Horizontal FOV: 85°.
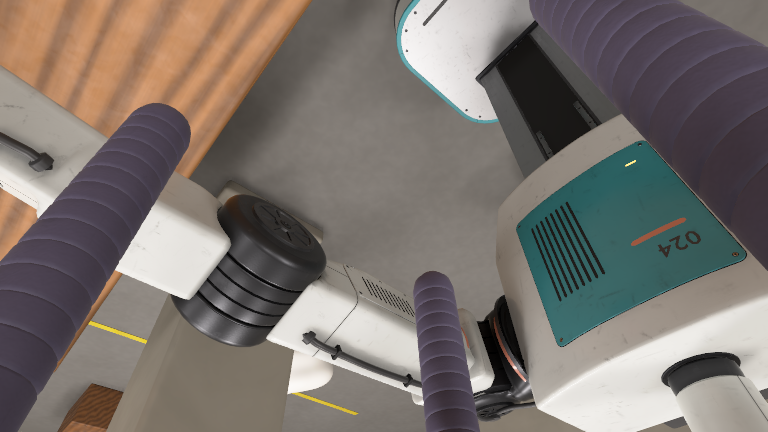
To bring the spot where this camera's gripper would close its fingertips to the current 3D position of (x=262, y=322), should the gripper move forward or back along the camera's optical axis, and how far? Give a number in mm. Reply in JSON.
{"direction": "forward", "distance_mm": 210}

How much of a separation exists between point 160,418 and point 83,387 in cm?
264.1

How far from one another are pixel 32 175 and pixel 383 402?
11.432ft

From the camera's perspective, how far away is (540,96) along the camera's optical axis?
3.354 ft

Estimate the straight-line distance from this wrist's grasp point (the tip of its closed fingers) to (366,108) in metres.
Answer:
1.578

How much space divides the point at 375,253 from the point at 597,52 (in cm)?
216.4

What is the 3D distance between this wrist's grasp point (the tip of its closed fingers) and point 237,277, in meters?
0.229

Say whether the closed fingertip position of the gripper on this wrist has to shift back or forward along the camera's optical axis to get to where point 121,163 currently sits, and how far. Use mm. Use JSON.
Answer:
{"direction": "back", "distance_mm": 41}

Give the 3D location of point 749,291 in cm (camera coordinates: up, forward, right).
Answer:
(-6.2, 34.5, 30.0)

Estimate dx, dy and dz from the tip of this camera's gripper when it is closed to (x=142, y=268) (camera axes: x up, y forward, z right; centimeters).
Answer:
(-6.0, 17.0, -17.7)

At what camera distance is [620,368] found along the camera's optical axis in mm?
405

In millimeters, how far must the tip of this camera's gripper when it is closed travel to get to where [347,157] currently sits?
1699

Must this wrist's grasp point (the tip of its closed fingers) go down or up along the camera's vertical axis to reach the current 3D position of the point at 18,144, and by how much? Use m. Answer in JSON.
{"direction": "up", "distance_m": 0.024}

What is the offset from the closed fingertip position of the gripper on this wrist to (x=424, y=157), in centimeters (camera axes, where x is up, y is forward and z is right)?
(23.2, 168.3, 17.6)

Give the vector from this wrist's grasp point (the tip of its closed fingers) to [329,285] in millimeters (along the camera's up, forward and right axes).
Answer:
(-83, 232, -47)

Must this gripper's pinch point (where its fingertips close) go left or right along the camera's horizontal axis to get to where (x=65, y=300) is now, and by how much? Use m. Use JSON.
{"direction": "left", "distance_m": 0.056}

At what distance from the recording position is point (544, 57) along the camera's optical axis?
43.01 inches

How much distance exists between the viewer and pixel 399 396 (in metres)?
3.326

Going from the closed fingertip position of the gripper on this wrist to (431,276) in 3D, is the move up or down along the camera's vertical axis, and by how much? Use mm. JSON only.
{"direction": "down", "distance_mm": 46}

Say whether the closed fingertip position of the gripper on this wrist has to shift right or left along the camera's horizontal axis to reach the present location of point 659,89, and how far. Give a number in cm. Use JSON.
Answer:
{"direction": "right", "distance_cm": 3.8}
